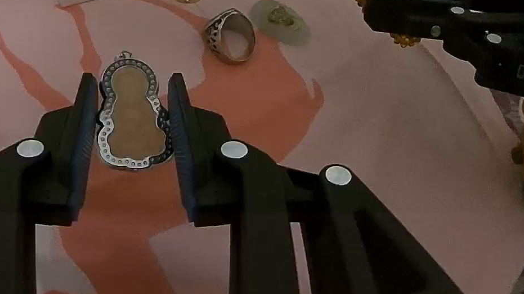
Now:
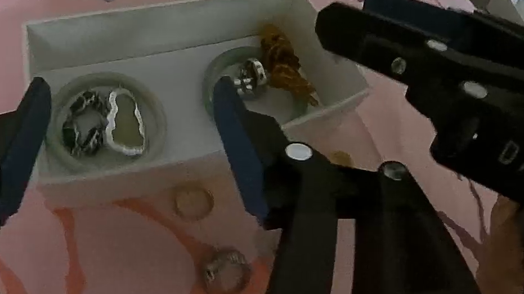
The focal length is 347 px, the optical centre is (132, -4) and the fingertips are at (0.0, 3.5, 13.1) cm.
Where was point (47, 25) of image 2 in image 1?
out of view
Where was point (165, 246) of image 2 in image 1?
[169, 23]
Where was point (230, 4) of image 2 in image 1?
out of view
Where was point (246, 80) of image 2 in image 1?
out of view
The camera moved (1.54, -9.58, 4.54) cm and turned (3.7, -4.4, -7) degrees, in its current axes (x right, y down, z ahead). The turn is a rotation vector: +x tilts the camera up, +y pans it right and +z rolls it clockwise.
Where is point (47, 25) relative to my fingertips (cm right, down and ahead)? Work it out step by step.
Same point in image 1: out of view, so can't triangulate
Estimated depth ~ 19.2 cm
Right of the camera = (x - centre x) * depth / focal length = (47 - 132) * 19.2 / 347 = -4.7 cm
Down from the camera = (y - centre y) * depth / focal length = (25 - (-4)) * 19.2 / 347 = 1.6 cm
From the fingertips = (right, down, depth) - fingertips = (-4.7, 1.6, 19.2) - (0.0, 3.5, 13.1) = (-4.7, -1.9, 6.1) cm
Would closing now pinch that exact spot? no
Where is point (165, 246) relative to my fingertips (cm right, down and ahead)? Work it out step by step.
Same point in image 1: (169, 23)
Lens distortion: too large to triangulate
Estimated depth ~ 14.0 cm
Right of the camera ~ 1.6 cm
Down from the camera ~ 12.6 cm
From the fingertips = (right, down, depth) - fingertips = (1.6, 12.6, 14.0) - (0.0, 3.5, 13.1) = (1.6, 9.1, 0.9) cm
Would closing now pinch that exact spot? no
